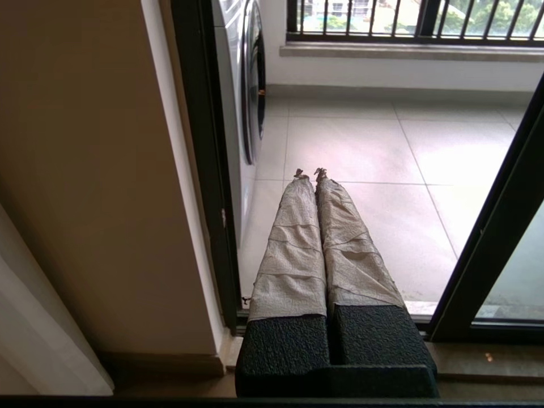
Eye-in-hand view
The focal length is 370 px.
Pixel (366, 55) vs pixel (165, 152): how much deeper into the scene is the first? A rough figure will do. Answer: 1.6 metres.
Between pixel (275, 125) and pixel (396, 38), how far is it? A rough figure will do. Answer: 0.9 metres.
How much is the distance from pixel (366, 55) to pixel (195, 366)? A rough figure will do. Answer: 1.8 metres.
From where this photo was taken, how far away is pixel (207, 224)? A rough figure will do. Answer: 0.7 metres.
